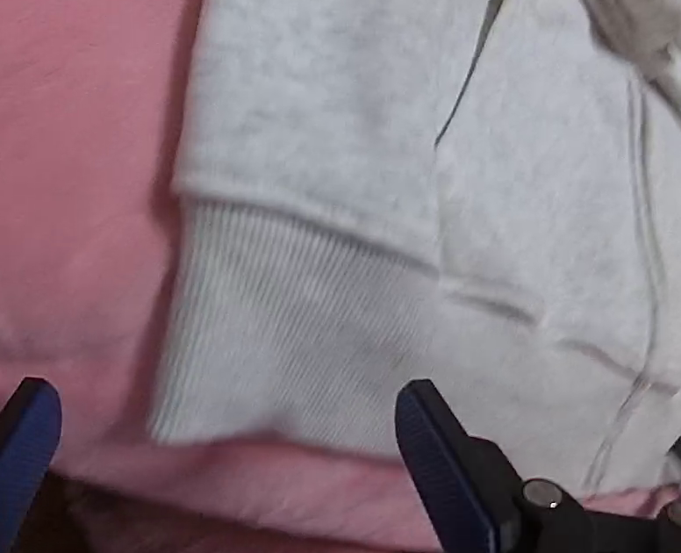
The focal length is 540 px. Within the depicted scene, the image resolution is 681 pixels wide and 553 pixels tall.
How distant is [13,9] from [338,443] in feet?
0.602

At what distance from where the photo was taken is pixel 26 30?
0.418ft

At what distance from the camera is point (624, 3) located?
331 mm

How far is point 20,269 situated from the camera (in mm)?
132

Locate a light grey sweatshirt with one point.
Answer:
(376, 98)

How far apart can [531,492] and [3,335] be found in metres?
0.139

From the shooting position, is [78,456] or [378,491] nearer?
[78,456]

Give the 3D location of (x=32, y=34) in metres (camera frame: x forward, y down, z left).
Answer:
(0.129, -0.072, 0.088)

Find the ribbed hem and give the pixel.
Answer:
(273, 326)

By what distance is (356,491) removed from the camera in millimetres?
215

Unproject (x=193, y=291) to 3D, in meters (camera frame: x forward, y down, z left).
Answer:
(0.152, 0.005, 0.042)

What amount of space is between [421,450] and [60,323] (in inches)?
4.15

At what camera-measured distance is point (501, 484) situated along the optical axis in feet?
0.275

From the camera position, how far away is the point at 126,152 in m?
0.146

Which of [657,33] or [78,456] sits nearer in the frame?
[78,456]

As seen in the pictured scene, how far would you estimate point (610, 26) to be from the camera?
34.8cm

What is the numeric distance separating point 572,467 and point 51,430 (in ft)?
0.910

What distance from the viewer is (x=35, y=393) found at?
93 mm
